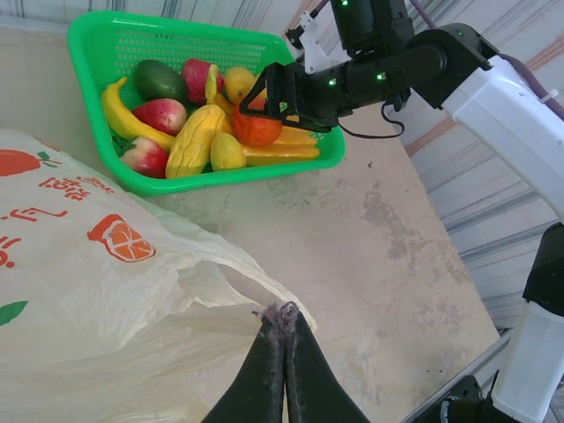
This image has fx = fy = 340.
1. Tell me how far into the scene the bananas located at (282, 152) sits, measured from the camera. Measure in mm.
541 mm, roughly.
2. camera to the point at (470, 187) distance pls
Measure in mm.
It's roughly 786 mm from the lens.
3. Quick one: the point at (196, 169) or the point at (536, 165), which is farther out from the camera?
That's the point at (196, 169).
